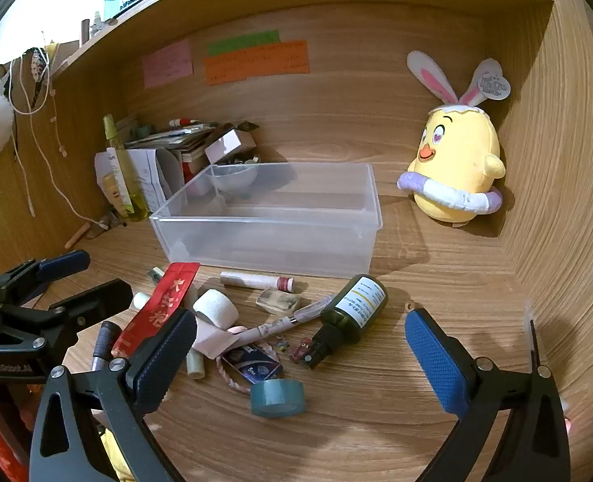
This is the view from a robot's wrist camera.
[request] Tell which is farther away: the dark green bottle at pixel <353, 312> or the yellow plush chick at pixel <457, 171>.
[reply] yellow plush chick
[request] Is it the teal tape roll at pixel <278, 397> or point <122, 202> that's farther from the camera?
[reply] point <122, 202>
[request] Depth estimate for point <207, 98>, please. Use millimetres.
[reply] 429
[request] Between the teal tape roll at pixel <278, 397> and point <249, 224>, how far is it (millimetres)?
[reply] 161
